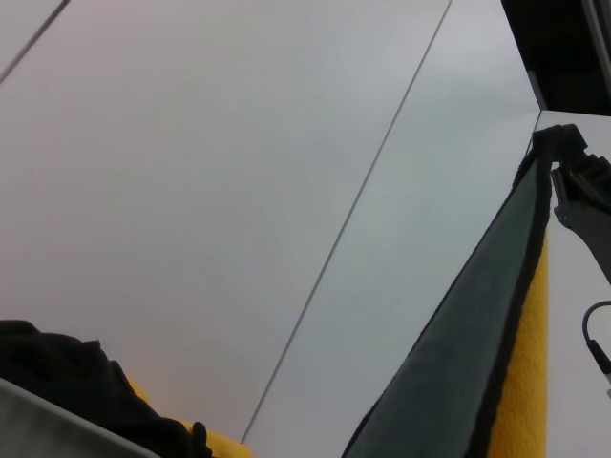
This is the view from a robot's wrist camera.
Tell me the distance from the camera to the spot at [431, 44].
816mm
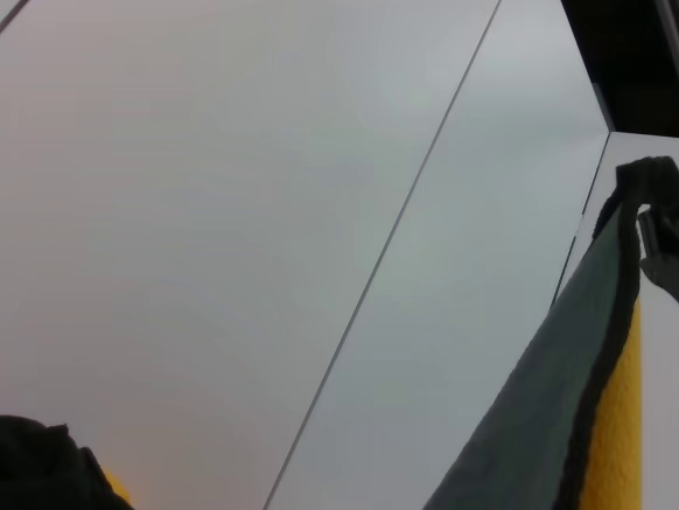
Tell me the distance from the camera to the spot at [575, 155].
1079mm
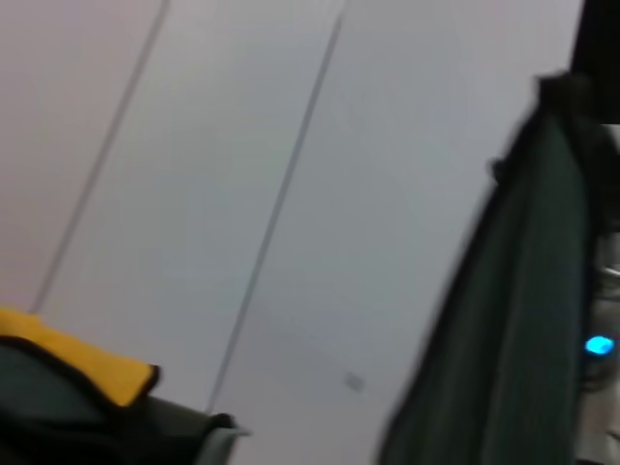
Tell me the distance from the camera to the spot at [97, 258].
587mm
